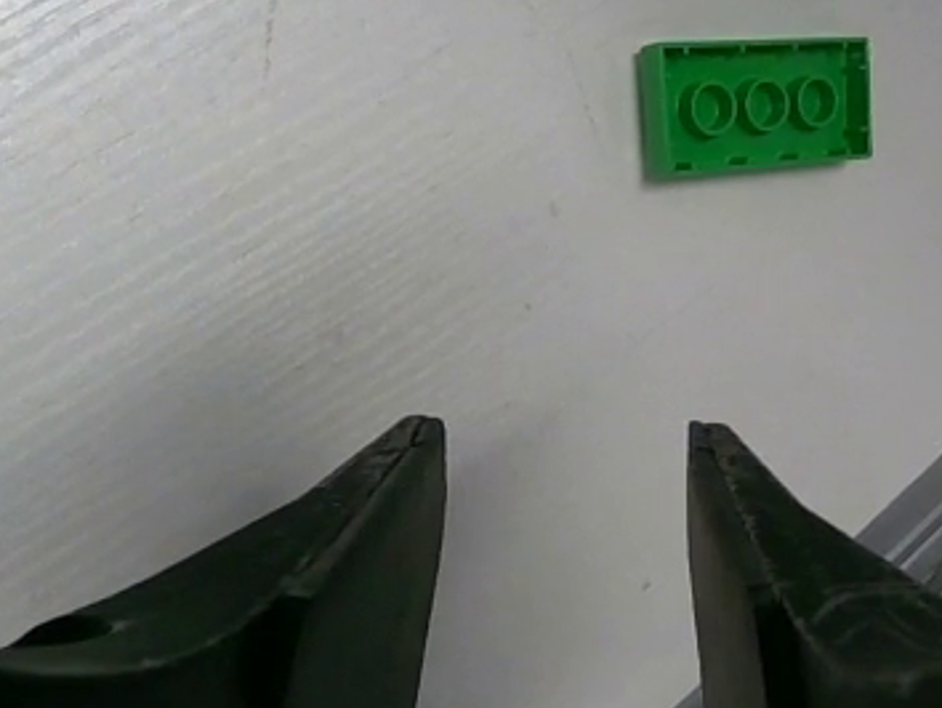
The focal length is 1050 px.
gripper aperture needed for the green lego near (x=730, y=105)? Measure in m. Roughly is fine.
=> Probably around 0.03 m.
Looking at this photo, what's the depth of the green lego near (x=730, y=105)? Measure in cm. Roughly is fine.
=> 26 cm or so.
